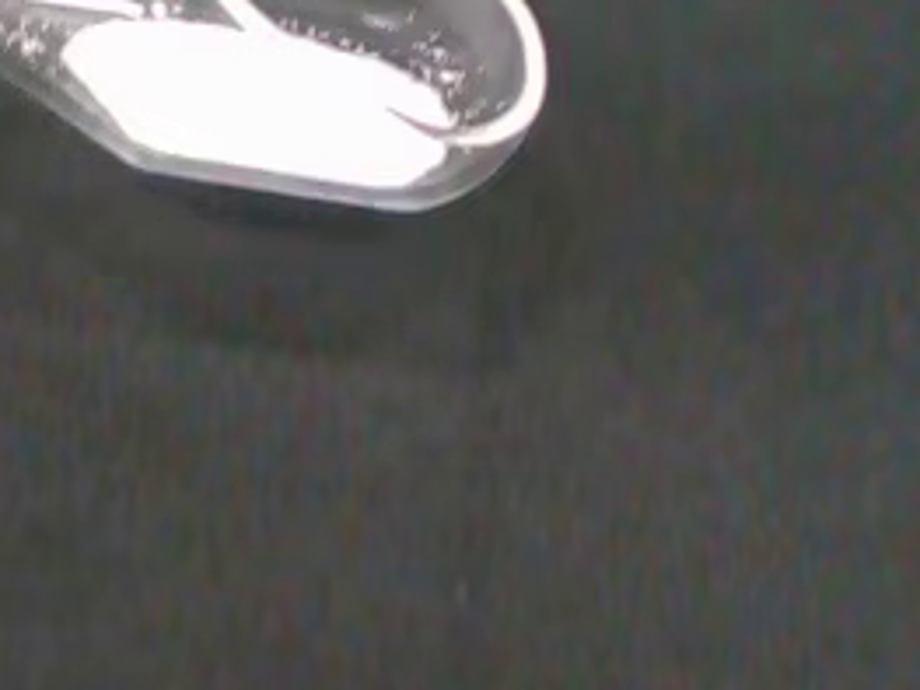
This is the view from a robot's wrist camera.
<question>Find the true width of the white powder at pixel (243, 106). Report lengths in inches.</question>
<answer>0.6 inches</answer>
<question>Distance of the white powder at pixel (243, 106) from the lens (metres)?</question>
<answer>0.262 metres</answer>
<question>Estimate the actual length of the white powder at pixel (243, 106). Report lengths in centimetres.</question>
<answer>4.4 centimetres</answer>
